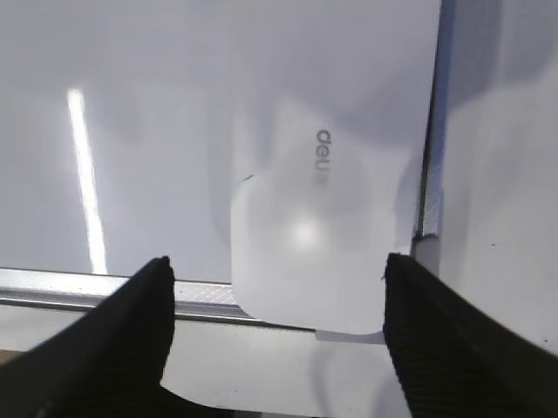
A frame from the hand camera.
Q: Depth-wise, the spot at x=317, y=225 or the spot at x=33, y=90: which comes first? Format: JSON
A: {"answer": "spot at x=317, y=225"}
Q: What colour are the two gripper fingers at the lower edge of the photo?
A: Black.
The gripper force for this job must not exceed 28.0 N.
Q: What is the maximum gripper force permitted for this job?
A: 28.0 N.
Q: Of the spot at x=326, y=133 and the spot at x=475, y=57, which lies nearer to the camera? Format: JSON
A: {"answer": "spot at x=326, y=133"}
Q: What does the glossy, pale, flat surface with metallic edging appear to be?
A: A whiteboard.
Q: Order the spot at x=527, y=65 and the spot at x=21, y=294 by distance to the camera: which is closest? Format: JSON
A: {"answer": "spot at x=527, y=65"}
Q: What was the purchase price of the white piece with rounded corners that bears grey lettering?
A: Cannot be determined from the photo.
